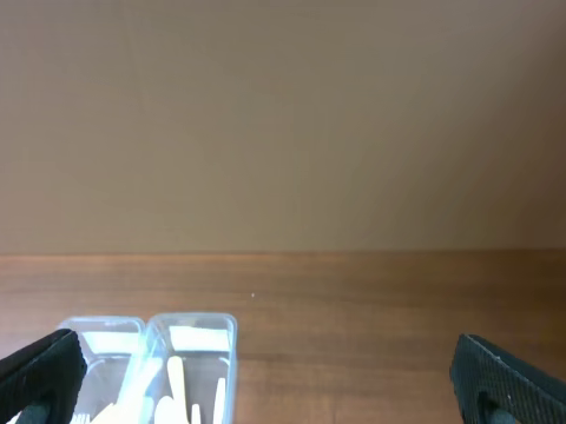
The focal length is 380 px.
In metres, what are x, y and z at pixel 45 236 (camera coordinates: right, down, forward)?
(-0.478, 0.049, 0.744)

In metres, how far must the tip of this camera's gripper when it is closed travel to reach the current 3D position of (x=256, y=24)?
0.456

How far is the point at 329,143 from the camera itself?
0.588 m

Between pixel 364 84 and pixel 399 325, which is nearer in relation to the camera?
pixel 364 84

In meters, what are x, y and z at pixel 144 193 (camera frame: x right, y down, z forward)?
(-0.244, -0.032, 0.663)

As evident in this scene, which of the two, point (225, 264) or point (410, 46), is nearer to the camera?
point (410, 46)

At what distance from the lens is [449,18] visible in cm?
46.1

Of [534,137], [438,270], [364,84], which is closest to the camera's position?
[364,84]

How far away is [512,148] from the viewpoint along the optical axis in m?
0.595

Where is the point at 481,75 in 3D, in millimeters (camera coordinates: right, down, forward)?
(262, -180, 513)

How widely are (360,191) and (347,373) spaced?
11.49 inches

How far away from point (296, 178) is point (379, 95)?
0.606 ft

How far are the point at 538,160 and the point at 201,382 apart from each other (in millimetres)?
622

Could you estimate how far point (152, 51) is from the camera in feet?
1.602

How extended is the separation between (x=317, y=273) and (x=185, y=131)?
35.6cm

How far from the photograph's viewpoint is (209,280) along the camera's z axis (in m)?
0.717

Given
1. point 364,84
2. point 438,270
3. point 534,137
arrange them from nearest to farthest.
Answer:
point 364,84 → point 534,137 → point 438,270

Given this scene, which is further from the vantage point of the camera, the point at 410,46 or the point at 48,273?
the point at 48,273

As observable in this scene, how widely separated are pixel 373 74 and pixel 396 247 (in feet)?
1.211

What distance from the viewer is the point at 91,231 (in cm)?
73.4

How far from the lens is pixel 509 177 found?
0.634 metres

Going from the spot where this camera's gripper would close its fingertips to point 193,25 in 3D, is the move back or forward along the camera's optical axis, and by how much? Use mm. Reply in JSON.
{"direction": "forward", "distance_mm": 371}

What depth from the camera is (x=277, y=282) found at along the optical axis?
71.4 cm

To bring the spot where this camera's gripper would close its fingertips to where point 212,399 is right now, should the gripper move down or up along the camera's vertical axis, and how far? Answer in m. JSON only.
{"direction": "down", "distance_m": 0.239}

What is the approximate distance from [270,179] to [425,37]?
0.302m

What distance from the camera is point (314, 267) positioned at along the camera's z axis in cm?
73.8

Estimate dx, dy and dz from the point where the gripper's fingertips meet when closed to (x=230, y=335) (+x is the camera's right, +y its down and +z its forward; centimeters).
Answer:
(-7.2, 14.3, 45.5)
